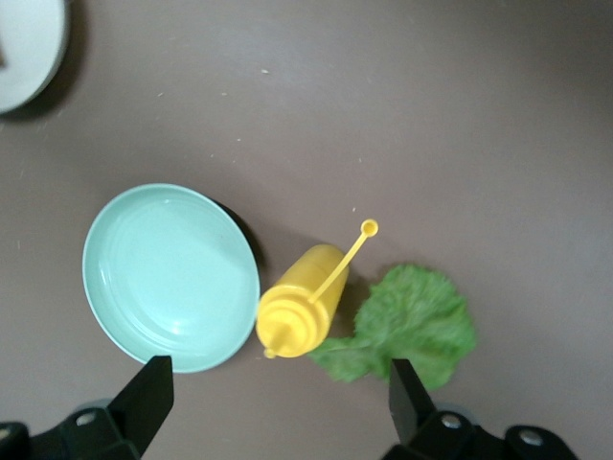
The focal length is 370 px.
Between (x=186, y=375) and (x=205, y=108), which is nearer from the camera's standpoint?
(x=205, y=108)

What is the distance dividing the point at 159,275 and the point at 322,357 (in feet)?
0.628

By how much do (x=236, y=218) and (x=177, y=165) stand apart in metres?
0.082

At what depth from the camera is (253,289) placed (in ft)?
1.199

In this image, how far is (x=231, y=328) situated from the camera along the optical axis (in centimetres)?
37.7

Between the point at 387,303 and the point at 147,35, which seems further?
the point at 147,35

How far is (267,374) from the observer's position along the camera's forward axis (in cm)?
39.6

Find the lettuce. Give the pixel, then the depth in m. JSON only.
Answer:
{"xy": [411, 326], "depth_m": 0.343}

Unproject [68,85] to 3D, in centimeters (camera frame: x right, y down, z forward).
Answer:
(-25.7, -15.6, 39.3)

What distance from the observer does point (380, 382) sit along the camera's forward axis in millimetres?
372

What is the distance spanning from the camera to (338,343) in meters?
0.357

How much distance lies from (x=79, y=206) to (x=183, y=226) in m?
0.134

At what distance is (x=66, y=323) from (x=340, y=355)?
1.085ft

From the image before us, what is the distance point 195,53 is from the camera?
0.360 m

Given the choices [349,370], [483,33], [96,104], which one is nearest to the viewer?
[483,33]

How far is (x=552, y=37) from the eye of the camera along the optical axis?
11.82 inches

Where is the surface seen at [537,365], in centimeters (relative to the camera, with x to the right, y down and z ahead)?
(21.2, 12.4, 34.0)

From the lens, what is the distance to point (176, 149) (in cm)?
37.9
